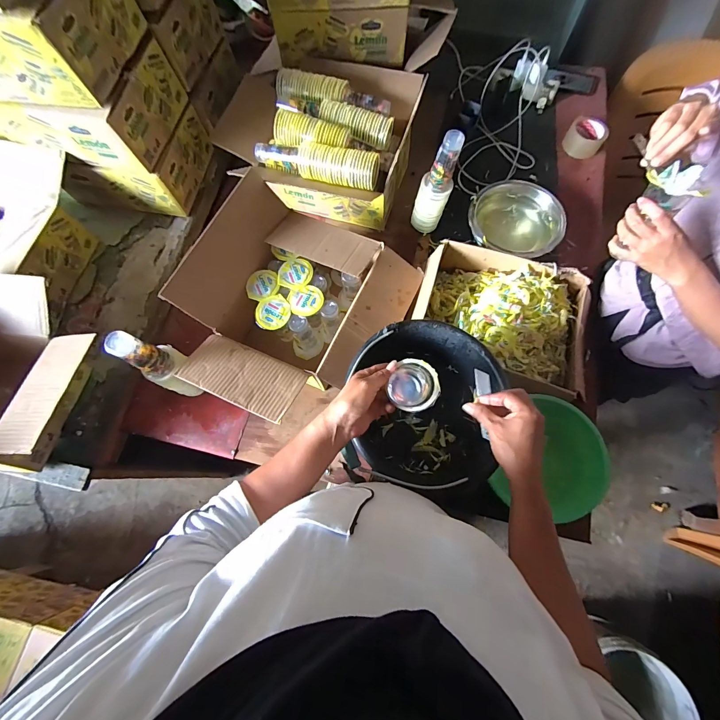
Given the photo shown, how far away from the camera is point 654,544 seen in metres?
1.288

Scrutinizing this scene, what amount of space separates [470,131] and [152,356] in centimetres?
100.1

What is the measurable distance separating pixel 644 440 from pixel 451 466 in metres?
1.265

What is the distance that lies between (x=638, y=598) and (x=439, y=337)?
1.284 metres

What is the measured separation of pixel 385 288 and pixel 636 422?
4.384 feet

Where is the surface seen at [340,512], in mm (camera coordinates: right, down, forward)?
(-17, 131, 289)

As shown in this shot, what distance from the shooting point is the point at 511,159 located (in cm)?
94.4

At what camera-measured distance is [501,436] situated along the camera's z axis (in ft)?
1.429

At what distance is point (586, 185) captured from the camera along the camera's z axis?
90.3cm

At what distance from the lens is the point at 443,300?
2.562ft

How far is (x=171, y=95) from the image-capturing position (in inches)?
30.39

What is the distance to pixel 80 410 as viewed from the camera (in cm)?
72.9

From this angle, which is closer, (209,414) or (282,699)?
(282,699)

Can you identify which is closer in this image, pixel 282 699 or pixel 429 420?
pixel 282 699

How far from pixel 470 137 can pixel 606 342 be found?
671 millimetres

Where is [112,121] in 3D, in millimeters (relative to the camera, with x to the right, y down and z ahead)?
(-481, -463, 657)

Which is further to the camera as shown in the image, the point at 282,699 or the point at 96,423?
the point at 96,423

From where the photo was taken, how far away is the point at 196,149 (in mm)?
879

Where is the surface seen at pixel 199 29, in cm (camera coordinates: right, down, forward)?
(-38.0, -78.6, 80.3)

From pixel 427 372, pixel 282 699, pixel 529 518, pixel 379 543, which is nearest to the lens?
pixel 282 699

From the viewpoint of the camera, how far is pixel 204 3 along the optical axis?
79.5 cm

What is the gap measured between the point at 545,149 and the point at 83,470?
1365 mm

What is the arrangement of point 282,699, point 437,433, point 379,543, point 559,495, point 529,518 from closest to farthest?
point 282,699 < point 379,543 < point 529,518 < point 437,433 < point 559,495
